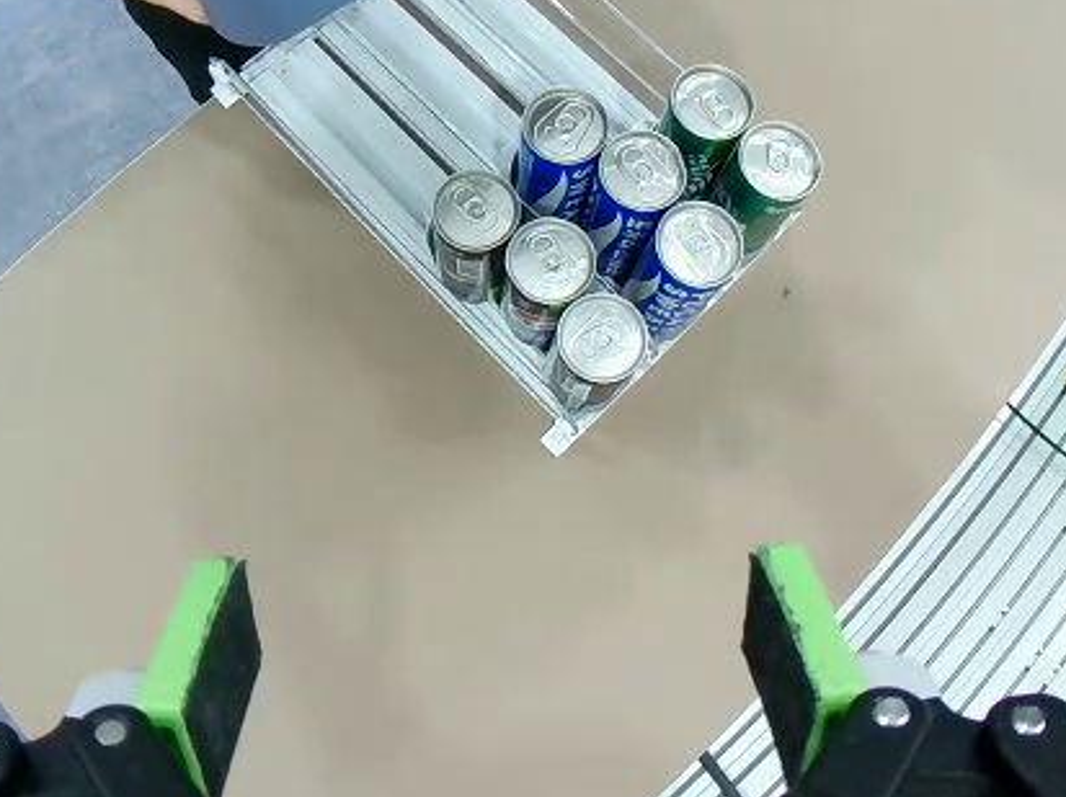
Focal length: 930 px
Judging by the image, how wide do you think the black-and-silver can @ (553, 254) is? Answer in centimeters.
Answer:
4.7
